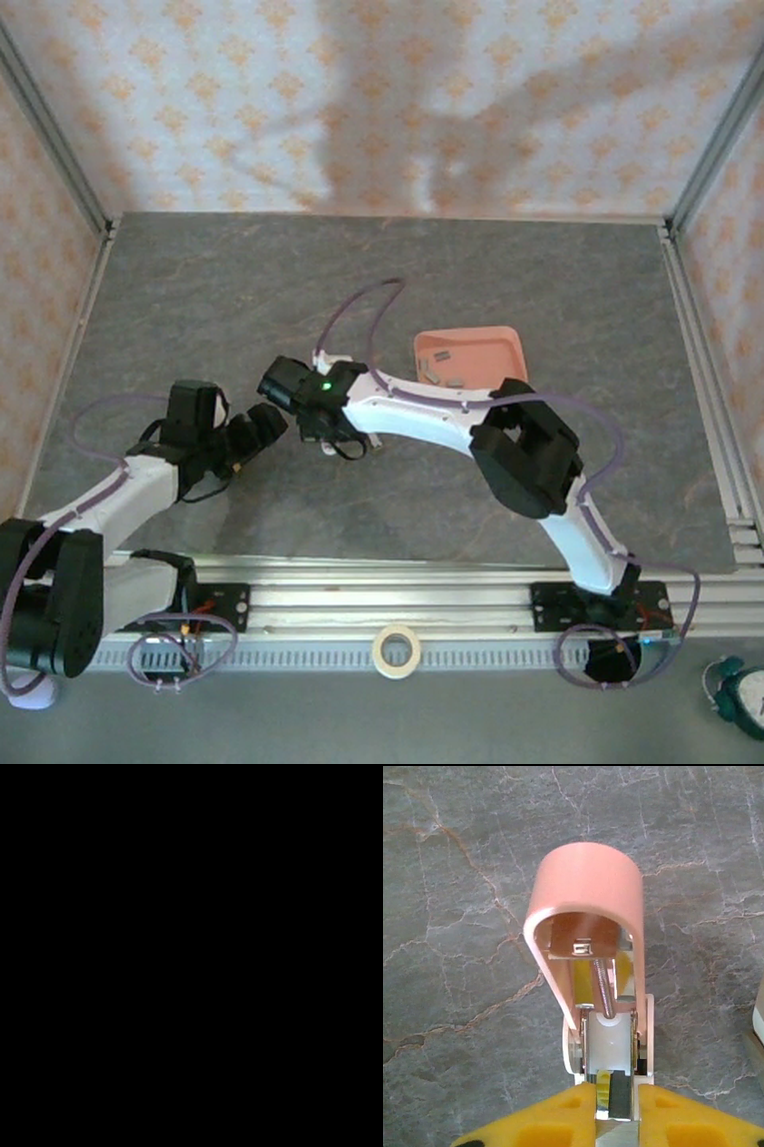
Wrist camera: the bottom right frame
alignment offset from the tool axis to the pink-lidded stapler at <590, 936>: 0.6 cm to the left / 4.9 cm up.
